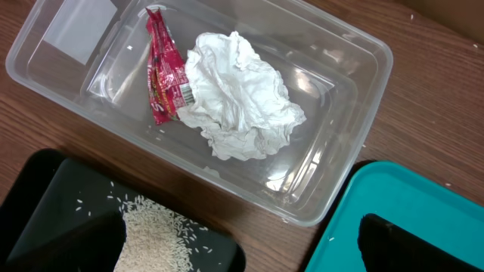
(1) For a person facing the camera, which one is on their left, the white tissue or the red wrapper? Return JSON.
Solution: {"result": "the white tissue"}
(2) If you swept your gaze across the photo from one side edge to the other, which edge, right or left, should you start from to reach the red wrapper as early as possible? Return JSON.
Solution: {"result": "left"}
